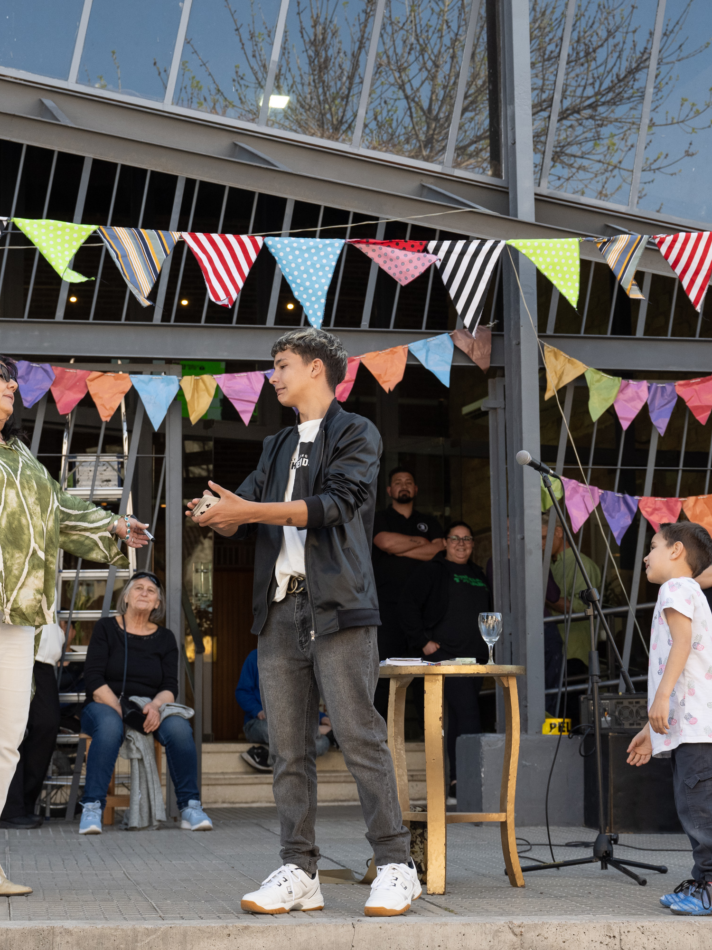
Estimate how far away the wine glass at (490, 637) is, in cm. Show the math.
Edge pixels: (490, 612), (490, 664)
Actual span ≈ 19.9 cm
Span in pixels = 664 - 612 = 52 px
Focal length ≈ 1340 px
Distance from the camera = focal length * actual span / span in pixels = 1340 * 19.9 / 52 = 512.8 cm
